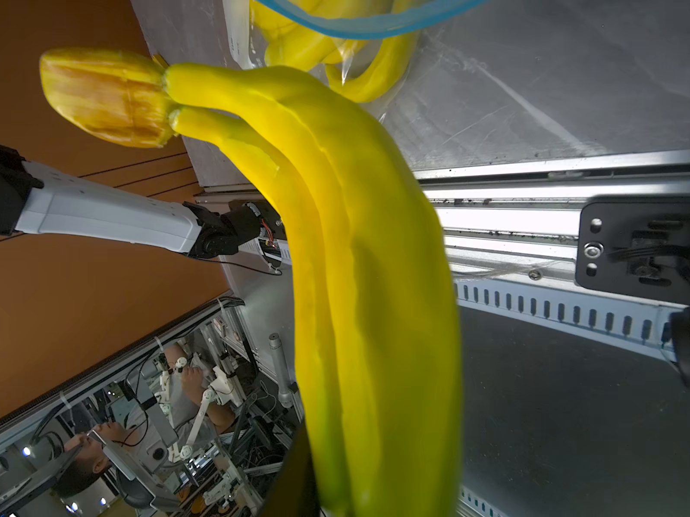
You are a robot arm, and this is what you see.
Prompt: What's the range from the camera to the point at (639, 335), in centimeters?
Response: Approximately 23.3 centimeters.

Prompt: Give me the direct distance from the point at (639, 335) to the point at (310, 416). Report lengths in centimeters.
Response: Approximately 29.5 centimeters.

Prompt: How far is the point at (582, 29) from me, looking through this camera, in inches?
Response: Approximately 7.3 inches.

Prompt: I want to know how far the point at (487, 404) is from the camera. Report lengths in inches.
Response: Approximately 14.7 inches.

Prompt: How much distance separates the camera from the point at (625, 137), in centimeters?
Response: Approximately 19.3 centimeters.

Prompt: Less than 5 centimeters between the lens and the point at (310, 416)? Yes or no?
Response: No.

